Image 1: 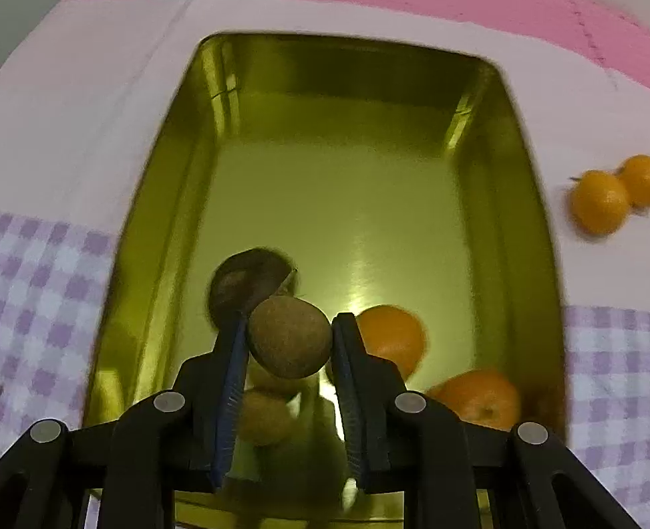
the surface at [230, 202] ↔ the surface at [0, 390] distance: 16.3 centimetres
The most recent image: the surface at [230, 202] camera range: 20.8 centimetres
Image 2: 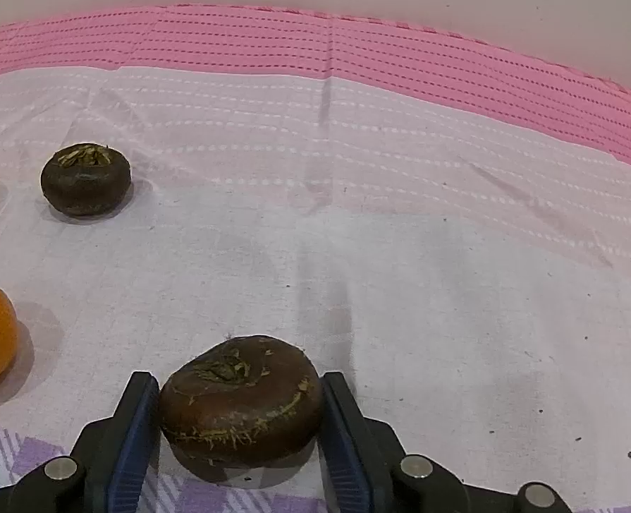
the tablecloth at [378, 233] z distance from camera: 17.3 centimetres
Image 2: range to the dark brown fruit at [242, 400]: 9.3 centimetres
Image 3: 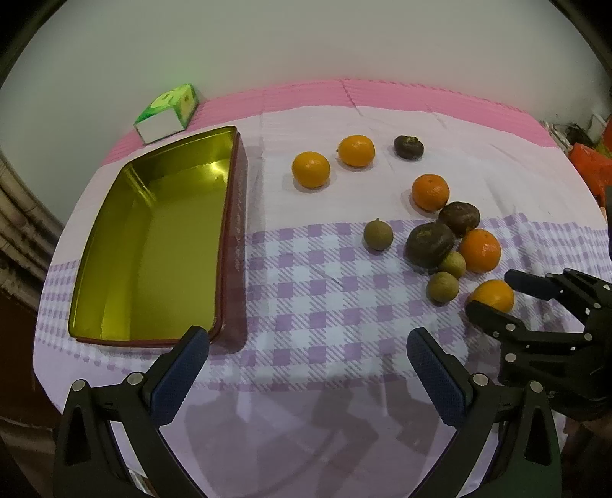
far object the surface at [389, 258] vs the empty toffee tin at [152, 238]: the empty toffee tin at [152, 238]
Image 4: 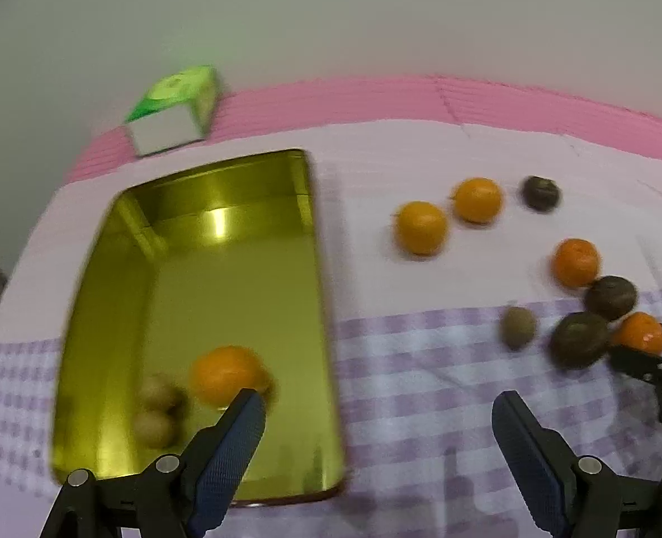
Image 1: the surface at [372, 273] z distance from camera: 19.9 centimetres
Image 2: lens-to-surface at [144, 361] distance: 12.4 centimetres
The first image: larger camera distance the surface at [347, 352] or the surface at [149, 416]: the surface at [347, 352]
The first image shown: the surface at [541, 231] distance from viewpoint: 16.2 centimetres
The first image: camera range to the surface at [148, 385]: 16.6 centimetres
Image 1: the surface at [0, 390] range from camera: 15.7 centimetres
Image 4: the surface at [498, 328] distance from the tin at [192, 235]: 24.7 centimetres
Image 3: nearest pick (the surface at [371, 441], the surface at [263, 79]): the surface at [371, 441]
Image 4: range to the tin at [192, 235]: 27.6 centimetres
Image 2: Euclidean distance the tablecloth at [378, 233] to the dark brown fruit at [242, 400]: 9.9 centimetres
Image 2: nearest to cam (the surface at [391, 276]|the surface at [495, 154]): the surface at [391, 276]
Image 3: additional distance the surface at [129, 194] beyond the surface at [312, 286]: 6.1 centimetres
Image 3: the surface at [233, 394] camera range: 14.5 centimetres
